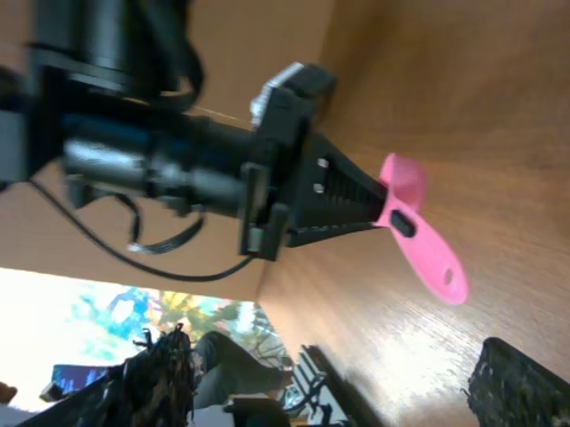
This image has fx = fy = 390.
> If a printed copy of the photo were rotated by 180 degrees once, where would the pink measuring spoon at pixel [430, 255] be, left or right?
left
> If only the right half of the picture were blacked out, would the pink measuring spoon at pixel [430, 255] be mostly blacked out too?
yes
